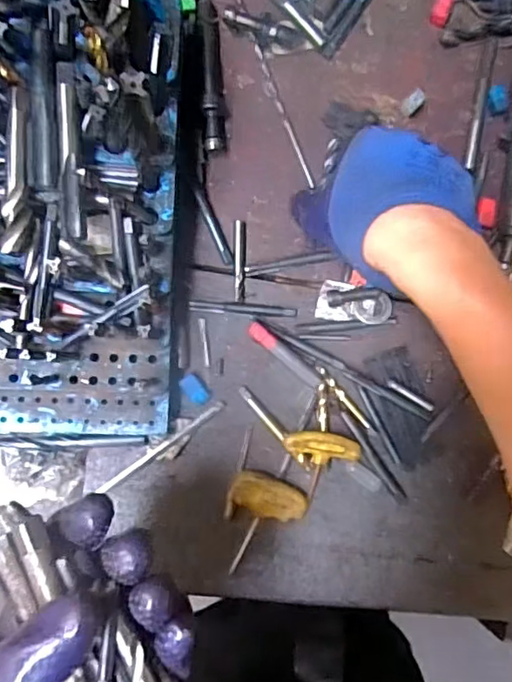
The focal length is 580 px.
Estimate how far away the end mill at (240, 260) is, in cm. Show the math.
Edge pixels: (240, 220), (238, 302)
Physical size ≈ 6.2 cm
Size in the image = √((240 - 238)² + (302 - 220)²) = 82 px
Distance from the camera = focal length · physical size / size in the image = 580 · 6.2 / 82 = 43.9 cm
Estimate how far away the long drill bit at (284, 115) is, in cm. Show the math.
Edge pixels: (255, 45), (311, 187)
Physical size ≈ 11.9 cm
Size in the image = √((311 - 255)² + (187 - 45)²) = 153 px
Distance from the camera = focal length · physical size / size in the image = 580 · 11.9 / 153 = 45.1 cm
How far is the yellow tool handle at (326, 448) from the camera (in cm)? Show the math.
Edge pixels: (283, 447), (360, 447)
Physical size ≈ 5.8 cm
Size in the image = 360 - 283 = 77 px
Distance from the camera = focal length · physical size / size in the image = 580 · 5.8 / 77 = 43.7 cm
